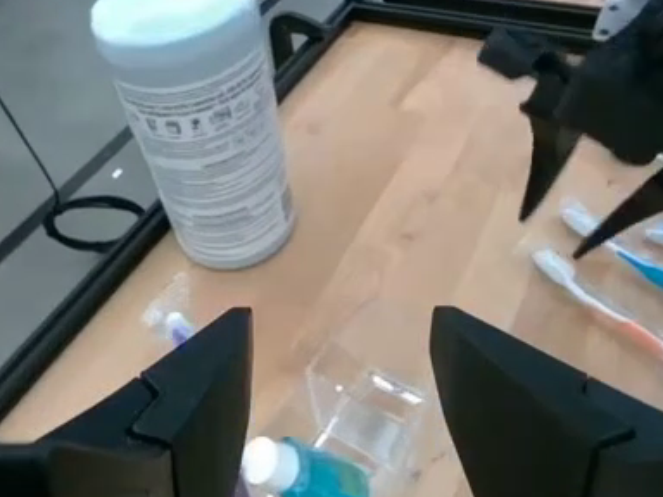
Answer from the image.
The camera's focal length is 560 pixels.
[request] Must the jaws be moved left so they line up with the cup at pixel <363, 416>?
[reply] No.
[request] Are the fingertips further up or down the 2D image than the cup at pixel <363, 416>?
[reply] The fingertips are further up in the 2D image.
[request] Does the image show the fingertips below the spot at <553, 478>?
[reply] No.
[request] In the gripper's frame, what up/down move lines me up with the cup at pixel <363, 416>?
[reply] The gripper should go 19.0 centimetres down.
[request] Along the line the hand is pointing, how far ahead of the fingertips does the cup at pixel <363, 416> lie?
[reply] Still 21.0 centimetres.
